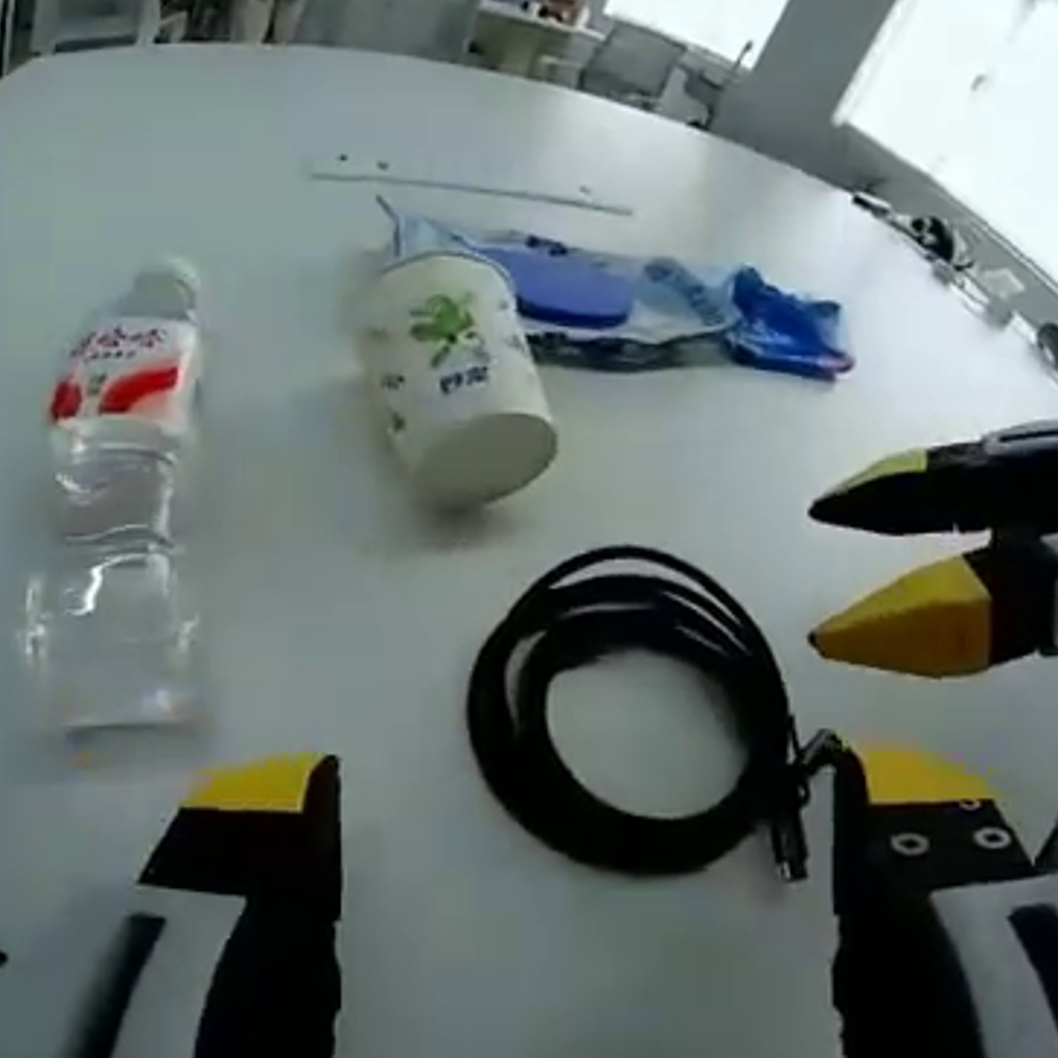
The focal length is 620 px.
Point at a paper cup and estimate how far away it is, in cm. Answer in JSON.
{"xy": [447, 362], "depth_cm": 19.5}
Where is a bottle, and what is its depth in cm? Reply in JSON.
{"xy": [112, 625], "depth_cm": 12.2}
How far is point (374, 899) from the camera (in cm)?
12.6
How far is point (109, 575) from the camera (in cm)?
12.2
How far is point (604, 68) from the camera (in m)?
2.563
